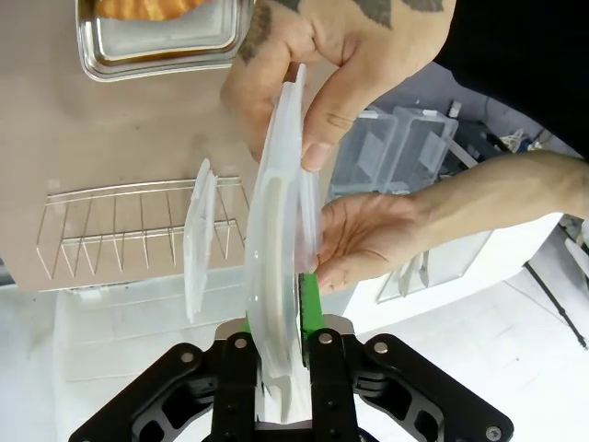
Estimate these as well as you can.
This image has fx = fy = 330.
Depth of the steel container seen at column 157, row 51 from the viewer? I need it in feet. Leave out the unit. 1.1
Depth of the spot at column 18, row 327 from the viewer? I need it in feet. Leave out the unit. 4.0
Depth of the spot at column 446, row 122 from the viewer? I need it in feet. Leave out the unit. 5.4
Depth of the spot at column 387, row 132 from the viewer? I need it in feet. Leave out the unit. 5.1
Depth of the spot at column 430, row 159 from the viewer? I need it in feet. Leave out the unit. 5.9
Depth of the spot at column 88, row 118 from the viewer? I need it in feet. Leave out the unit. 1.2
